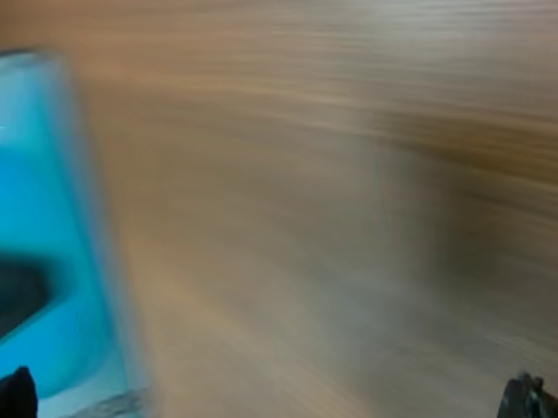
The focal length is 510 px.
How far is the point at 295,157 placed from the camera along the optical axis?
10.39 inches

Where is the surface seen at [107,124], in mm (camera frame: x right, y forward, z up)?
(-156, 459, 77)

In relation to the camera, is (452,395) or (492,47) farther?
(452,395)

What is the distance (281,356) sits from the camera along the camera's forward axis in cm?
29.7

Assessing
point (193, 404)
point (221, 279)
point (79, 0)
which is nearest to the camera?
point (221, 279)

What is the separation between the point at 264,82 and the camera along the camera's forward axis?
27.7cm

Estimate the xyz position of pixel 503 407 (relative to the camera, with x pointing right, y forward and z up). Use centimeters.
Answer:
(4.2, 9.4, -3.7)

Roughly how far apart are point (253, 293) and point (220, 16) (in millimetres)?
167

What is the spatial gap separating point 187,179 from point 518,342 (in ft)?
0.787

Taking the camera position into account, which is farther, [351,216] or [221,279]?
[221,279]

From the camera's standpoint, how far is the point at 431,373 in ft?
0.705

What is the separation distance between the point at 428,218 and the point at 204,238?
0.595 feet

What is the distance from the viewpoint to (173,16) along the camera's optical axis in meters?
0.343

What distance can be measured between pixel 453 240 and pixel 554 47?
75 millimetres

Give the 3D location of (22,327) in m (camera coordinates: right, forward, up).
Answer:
(-0.081, 0.158, -0.038)

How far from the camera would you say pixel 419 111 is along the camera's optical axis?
0.667 feet

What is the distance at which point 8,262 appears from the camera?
15.6 cm

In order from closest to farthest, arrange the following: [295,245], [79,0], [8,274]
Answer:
1. [8,274]
2. [295,245]
3. [79,0]

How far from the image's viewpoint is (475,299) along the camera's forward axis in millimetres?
195

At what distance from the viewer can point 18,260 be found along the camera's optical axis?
158 millimetres

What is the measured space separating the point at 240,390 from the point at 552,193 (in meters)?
0.243

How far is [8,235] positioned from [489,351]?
0.175 metres

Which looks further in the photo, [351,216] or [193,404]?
[193,404]
